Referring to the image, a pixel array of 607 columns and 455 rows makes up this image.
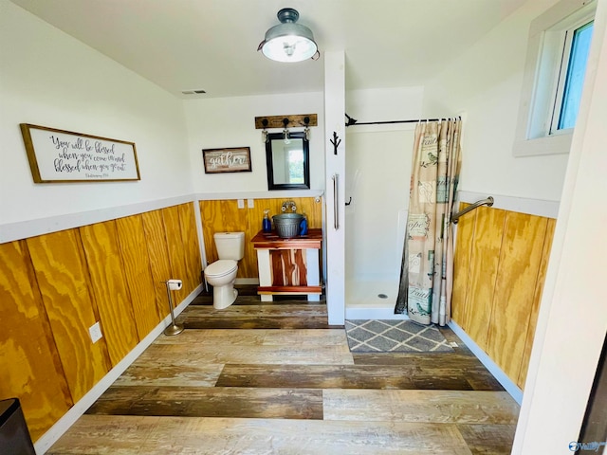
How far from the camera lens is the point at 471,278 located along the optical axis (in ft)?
5.79

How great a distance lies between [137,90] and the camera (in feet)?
6.45

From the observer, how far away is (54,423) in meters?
1.26

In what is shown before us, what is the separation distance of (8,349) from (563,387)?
200 cm

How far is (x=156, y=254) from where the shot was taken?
2096mm

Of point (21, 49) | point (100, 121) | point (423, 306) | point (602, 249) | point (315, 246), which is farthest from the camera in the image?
point (315, 246)

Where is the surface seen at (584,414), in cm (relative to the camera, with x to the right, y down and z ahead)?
(57, 38, 48)

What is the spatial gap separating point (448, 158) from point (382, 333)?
5.02 ft

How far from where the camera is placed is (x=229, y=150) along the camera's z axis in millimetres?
2730

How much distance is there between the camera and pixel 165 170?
7.59ft

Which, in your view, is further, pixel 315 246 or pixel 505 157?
pixel 315 246

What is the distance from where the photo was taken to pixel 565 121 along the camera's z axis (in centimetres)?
120

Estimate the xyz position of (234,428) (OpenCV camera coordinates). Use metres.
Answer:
(-0.37, 1.10, 1.29)

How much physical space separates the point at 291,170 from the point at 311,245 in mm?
939

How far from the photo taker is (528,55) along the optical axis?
1.28 metres

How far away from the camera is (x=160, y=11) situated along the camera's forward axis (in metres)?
1.27

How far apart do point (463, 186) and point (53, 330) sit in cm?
281

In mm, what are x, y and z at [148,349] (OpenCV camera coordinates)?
(-1266, 995, 1928)

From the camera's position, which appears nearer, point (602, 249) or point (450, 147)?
point (602, 249)

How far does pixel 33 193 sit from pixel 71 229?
0.82ft

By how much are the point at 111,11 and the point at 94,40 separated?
1.21 ft

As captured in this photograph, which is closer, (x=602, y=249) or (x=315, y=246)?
(x=602, y=249)

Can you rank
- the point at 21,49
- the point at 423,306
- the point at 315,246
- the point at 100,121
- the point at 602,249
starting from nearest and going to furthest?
the point at 602,249 < the point at 21,49 < the point at 100,121 < the point at 423,306 < the point at 315,246
